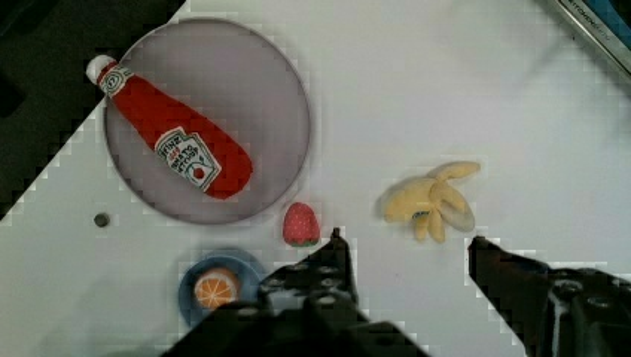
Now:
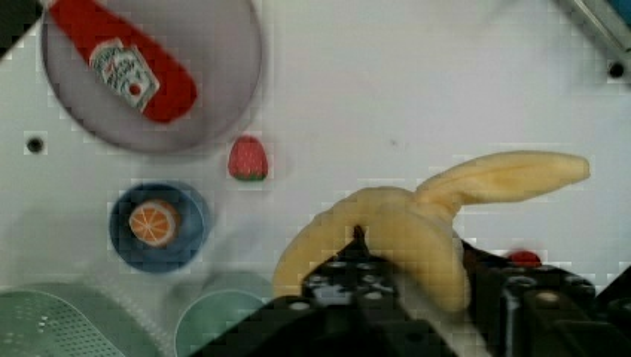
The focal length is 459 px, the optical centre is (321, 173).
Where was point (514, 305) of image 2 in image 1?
on the gripper
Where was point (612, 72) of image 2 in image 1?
out of view
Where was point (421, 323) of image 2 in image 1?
on the gripper
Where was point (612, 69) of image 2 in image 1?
out of view
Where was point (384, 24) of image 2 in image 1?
out of view
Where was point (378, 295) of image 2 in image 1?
on the gripper
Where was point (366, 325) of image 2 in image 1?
on the gripper
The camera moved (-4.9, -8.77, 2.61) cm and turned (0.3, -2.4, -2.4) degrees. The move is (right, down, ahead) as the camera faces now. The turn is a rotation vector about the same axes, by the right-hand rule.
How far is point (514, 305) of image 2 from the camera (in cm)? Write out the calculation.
In image 1: it moves with the camera, so can't triangulate
Depth by eye ≈ 12.0 cm
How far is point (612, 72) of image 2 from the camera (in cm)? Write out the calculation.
In image 1: out of view, so can't triangulate
Depth by eye ≈ 53.5 cm
